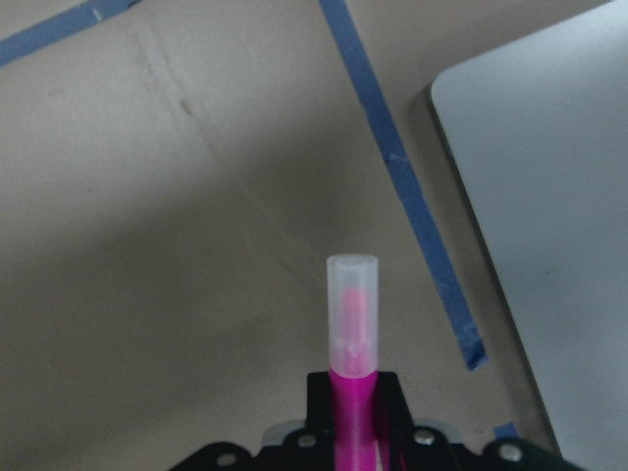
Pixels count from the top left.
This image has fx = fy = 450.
Seen from the camera, the point at x=331, y=103 lies at a depth of 19 cm.
The camera is separated from the point at x=323, y=97 by 19 cm.
The depth of the point at x=183, y=449 is 21 cm.
